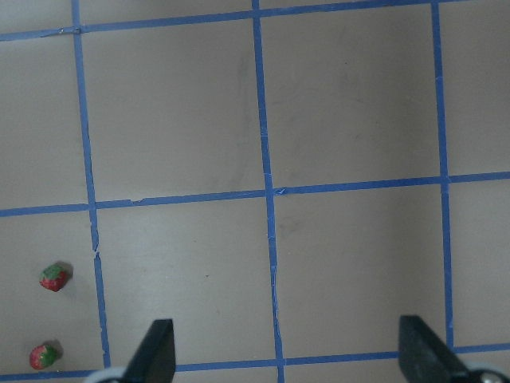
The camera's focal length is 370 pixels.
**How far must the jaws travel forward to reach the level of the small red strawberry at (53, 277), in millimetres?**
Approx. 324 mm.

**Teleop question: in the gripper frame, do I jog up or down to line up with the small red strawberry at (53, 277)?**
Down.

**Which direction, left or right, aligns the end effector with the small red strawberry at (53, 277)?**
Left.

